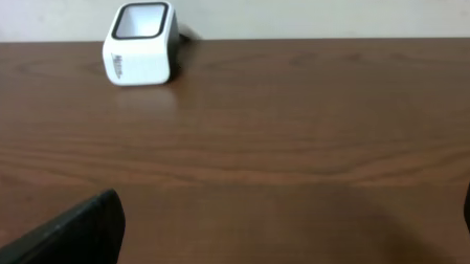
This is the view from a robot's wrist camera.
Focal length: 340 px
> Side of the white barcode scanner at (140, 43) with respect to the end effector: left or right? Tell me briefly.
left
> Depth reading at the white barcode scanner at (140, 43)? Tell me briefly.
45.7 cm.
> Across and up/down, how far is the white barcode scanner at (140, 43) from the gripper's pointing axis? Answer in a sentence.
Move 19.8 cm left and 6.2 cm down.
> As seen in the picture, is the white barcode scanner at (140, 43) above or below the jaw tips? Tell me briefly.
In the picture, the white barcode scanner at (140, 43) is above the jaw tips.
